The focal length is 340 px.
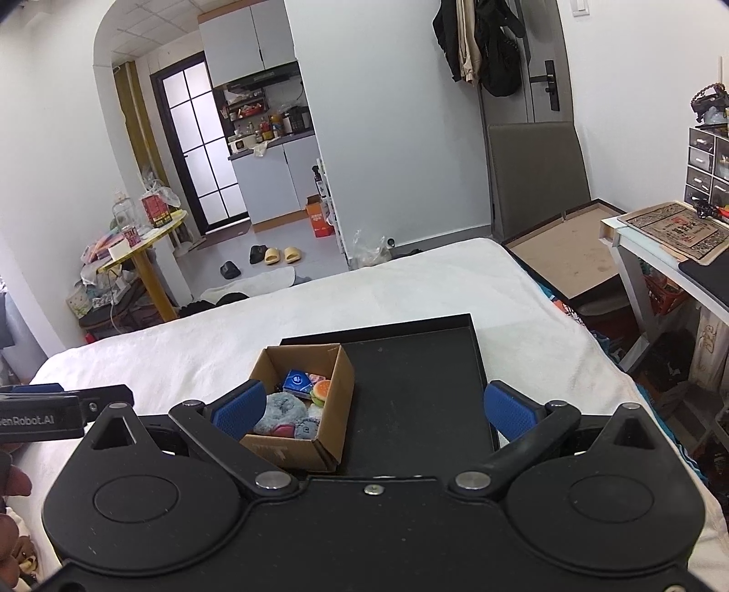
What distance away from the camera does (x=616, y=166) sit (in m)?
0.777

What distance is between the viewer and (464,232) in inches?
73.79

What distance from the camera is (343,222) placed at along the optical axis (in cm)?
173.9

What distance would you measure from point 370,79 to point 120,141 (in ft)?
4.513

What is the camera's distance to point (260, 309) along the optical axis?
878 millimetres

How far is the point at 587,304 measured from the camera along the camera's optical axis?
62.1cm

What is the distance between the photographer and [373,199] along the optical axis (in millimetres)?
1708

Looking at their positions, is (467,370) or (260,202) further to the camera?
(260,202)

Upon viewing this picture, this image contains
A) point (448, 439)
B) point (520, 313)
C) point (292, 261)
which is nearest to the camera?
point (448, 439)

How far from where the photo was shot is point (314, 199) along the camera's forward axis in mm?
2267

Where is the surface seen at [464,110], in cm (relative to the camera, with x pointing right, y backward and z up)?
(46.4, -150.8, 97.2)

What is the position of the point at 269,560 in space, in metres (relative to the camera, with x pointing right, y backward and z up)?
(-0.015, -0.037, -0.038)

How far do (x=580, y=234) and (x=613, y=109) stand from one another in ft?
1.354

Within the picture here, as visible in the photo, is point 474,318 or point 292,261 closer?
point 474,318

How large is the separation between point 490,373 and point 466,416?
0.311 ft

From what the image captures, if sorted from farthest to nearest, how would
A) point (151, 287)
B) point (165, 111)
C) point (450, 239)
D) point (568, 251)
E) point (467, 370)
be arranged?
point (165, 111) → point (450, 239) → point (151, 287) → point (568, 251) → point (467, 370)

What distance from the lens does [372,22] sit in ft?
3.972

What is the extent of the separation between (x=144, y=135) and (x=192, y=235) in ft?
3.782

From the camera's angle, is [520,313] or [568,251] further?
[568,251]

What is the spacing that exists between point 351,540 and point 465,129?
1844 millimetres

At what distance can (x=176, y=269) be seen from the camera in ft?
5.956

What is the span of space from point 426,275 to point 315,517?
81.1cm

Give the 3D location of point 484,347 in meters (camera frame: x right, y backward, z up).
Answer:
(0.197, -0.585, -0.085)
